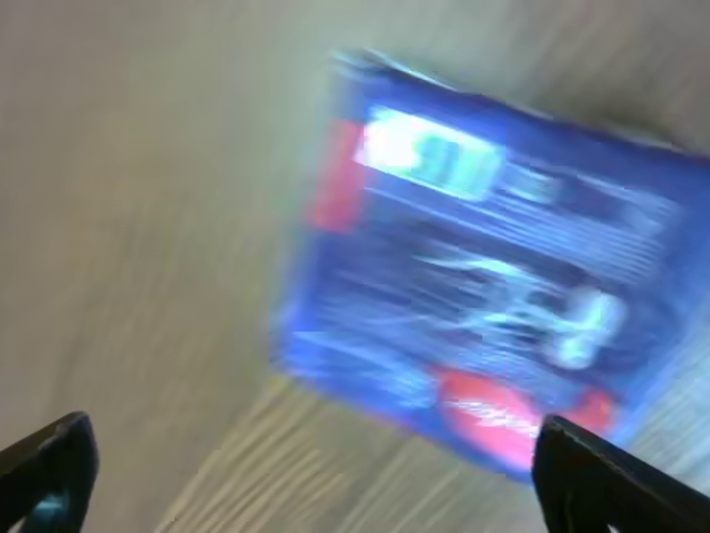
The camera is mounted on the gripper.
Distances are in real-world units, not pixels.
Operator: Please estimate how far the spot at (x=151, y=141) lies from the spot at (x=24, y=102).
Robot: About 9.2 centimetres
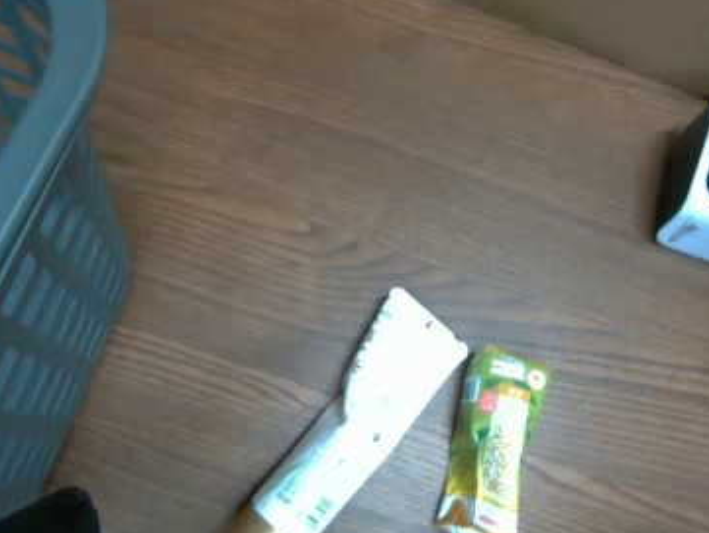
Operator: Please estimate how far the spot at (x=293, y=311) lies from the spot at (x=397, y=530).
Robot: About 17.8 centimetres
